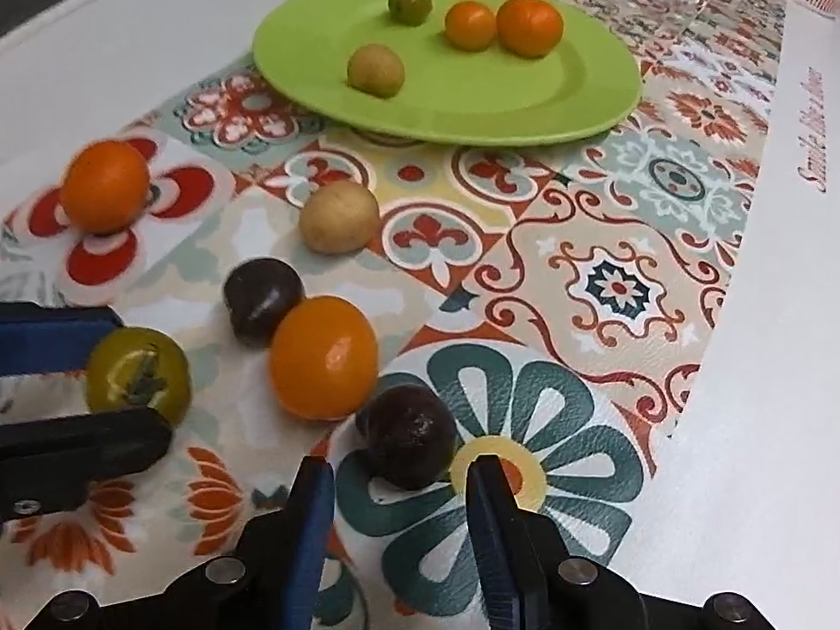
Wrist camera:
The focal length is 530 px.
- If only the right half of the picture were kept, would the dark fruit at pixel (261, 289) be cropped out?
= yes
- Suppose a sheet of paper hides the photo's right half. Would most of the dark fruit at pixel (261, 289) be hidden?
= no
